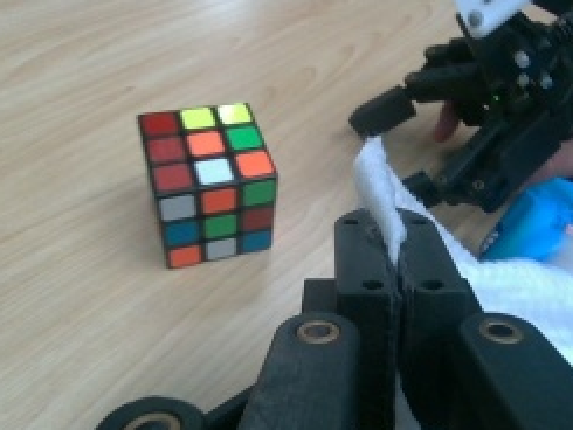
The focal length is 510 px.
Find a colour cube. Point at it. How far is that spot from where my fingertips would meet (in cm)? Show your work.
Where the fingertips would meet: at (375, 267), depth ≈ 11.4 cm
Colour cube: at (209, 164), depth ≈ 23.3 cm
Forward = object depth - fingertip depth = 23.3 - 11.4 = 11.9 cm
Right of the fingertips ≈ -6.6 cm
Down from the fingertips ≈ -3.9 cm
Straight-line distance = √(forward² + right² + down²) = √(11.9² + (-6.6)² + (-3.9)²) = 14.2 cm
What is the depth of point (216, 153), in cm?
23.7
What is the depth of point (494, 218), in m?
0.32
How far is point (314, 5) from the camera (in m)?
0.44
